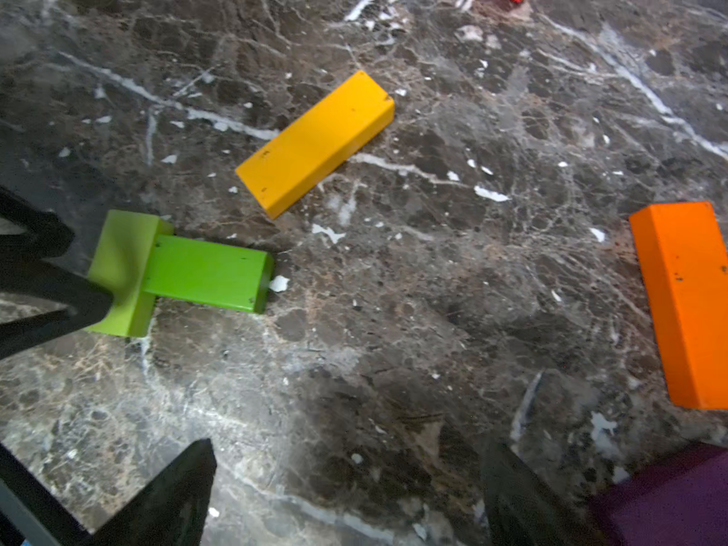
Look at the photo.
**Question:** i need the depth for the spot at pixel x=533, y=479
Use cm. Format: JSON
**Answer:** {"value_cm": 7.5}

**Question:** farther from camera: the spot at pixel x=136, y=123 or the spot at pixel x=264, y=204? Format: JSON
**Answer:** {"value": "spot at pixel x=136, y=123"}

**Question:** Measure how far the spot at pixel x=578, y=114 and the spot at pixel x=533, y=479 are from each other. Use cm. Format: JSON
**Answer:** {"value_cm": 19.2}

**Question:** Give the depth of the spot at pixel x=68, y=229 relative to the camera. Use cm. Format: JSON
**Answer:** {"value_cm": 14.3}

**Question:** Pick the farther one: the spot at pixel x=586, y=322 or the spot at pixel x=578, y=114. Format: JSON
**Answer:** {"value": "spot at pixel x=578, y=114"}

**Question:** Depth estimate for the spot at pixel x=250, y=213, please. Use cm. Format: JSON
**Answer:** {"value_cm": 17.2}

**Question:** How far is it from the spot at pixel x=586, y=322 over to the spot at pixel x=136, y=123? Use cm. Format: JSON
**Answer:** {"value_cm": 27.8}

